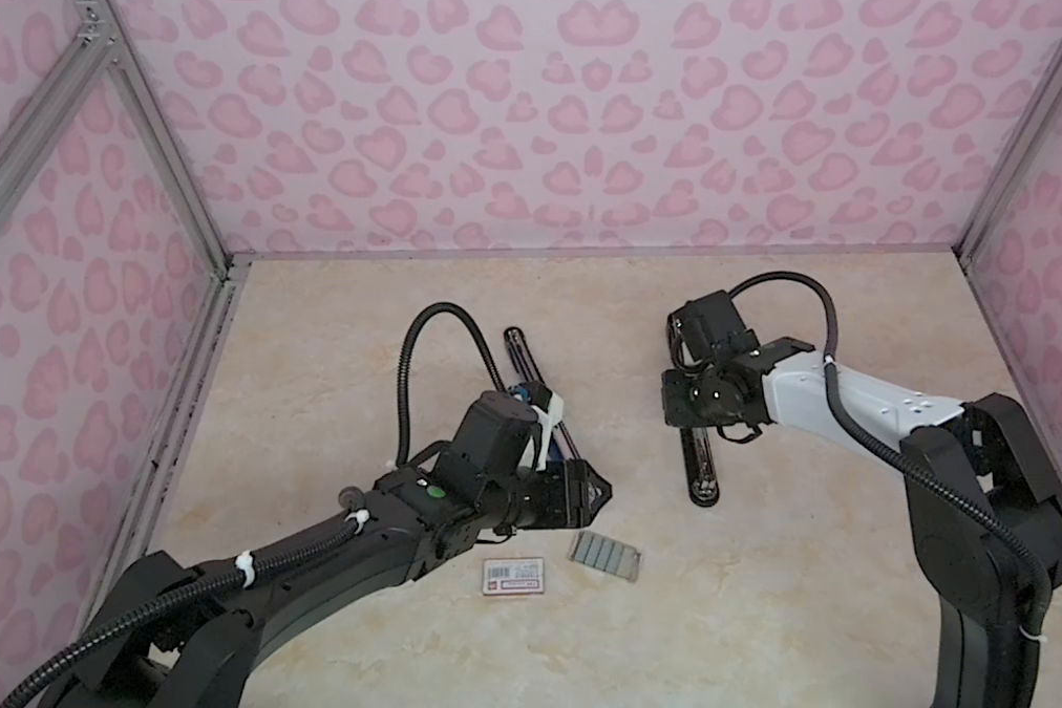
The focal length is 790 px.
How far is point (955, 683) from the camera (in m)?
0.617
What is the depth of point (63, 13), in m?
0.890
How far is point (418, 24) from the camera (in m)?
0.979
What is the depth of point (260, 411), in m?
1.047
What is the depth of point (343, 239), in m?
1.240
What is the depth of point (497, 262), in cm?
122.5
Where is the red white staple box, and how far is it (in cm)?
(501, 576), 88.8 cm
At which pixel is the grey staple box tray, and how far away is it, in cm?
(606, 554), 91.8 cm
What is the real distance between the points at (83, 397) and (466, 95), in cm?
60.5
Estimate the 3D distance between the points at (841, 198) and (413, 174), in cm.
64.6
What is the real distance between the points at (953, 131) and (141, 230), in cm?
112.9
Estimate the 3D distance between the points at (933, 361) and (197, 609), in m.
0.992
